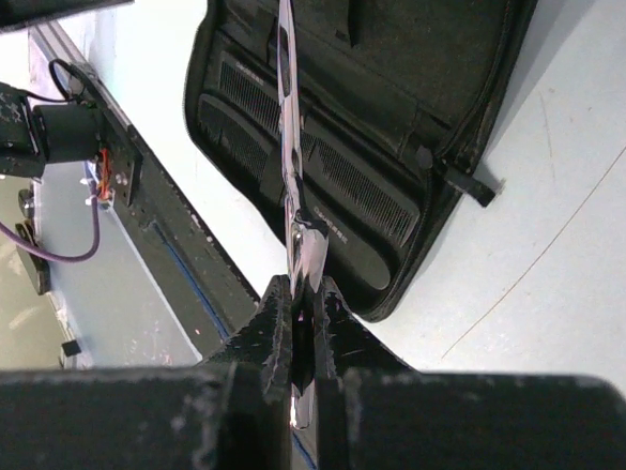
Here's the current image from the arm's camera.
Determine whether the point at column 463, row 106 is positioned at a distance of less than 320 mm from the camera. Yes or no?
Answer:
yes
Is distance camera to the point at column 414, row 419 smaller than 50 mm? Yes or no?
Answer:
yes
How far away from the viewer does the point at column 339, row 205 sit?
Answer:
approximately 255 mm
